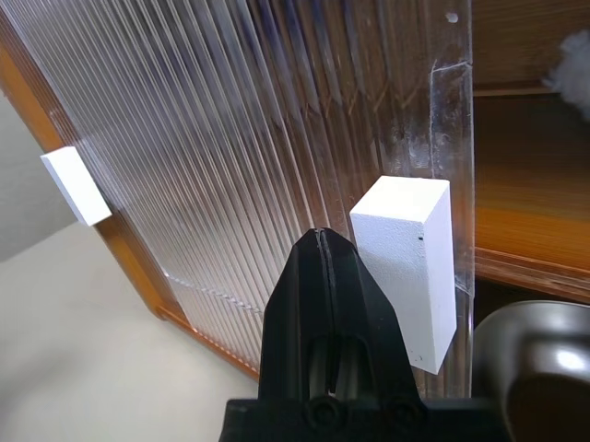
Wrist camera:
- the spot at pixel x=116, y=38 minus the spot at pixel x=393, y=373 depth: 4 in
- the spot at pixel x=135, y=102 vs the spot at pixel x=272, y=312 closest: the spot at pixel x=272, y=312
- the spot at pixel x=148, y=230 depth value: 10 in
- depth to the spot at pixel x=149, y=307: 15 in
- estimated depth of the spot at pixel x=364, y=21: 4 in
- dist the spot at pixel x=149, y=307 to the spot at pixel x=148, y=230: 6 in
- straight-line distance the spot at pixel x=393, y=373 to the spot at pixel x=272, y=312: 1 in
